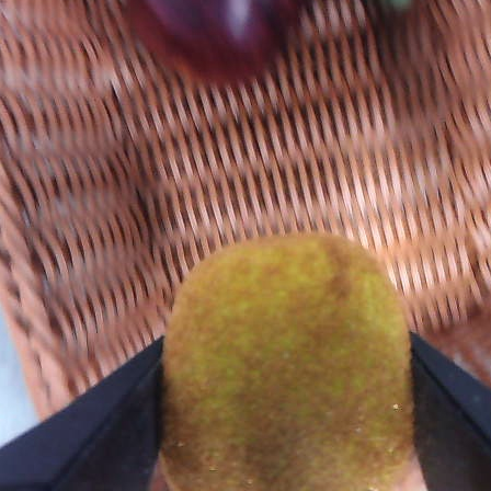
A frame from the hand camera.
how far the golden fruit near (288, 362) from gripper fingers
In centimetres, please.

About 2.8 centimetres.

